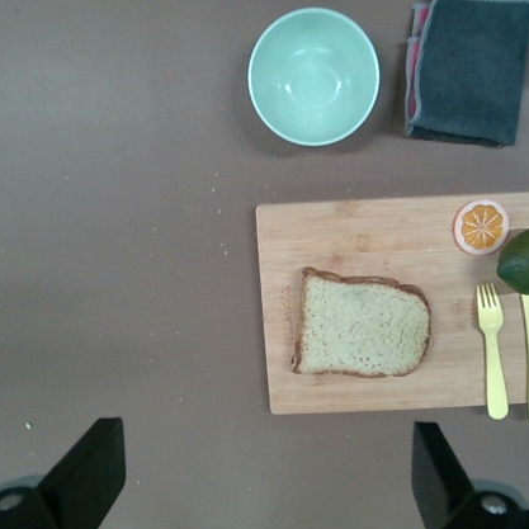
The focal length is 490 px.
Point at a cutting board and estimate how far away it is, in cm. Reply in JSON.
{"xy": [398, 239], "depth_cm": 51.7}
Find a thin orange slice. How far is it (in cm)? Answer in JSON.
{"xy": [481, 221], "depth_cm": 50.7}
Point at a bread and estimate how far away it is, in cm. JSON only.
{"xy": [365, 327], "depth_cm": 52.0}
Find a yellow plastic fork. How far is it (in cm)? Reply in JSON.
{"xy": [489, 310], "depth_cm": 52.1}
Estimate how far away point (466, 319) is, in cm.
53.4
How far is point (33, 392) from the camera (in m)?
0.574
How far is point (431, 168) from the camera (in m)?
0.514
